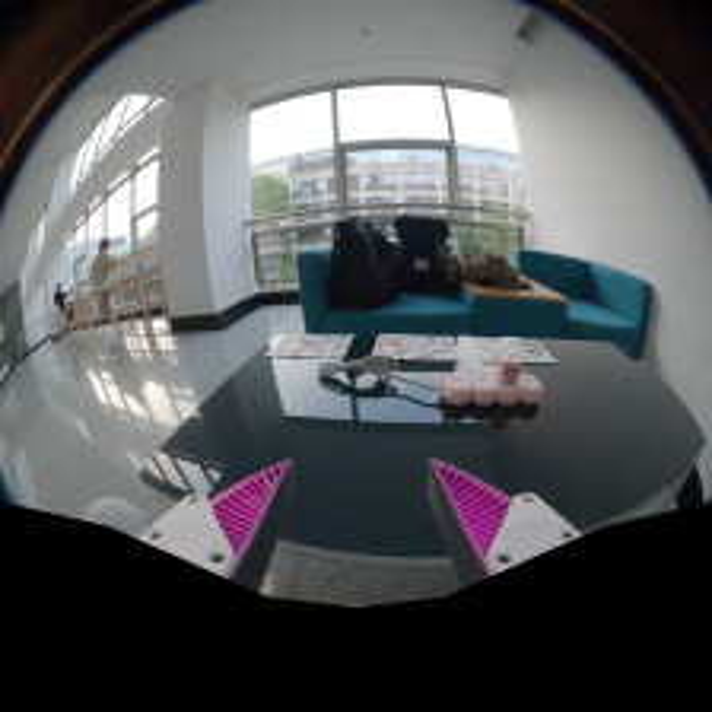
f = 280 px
Measured in 3D, the distance from point (182, 239) to point (376, 284) is 8.1 ft.
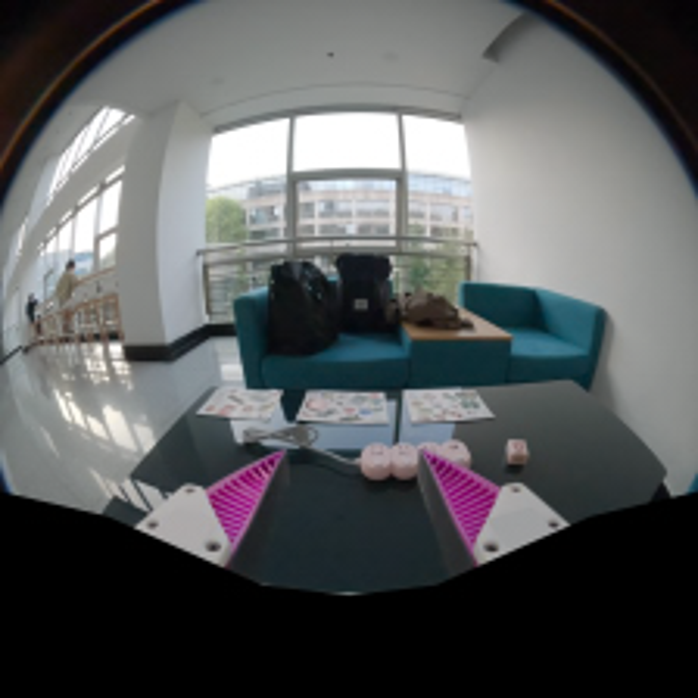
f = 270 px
Measured in 3D, the distance from point (182, 353) to point (294, 456) is 8.8 ft.
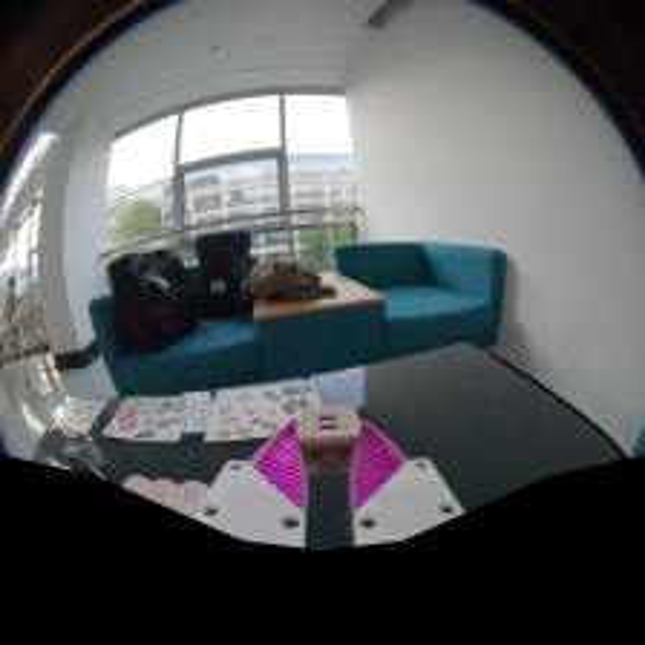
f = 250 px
Measured in 3D, the distance from point (476, 214) to point (444, 131) is 2.0 ft.
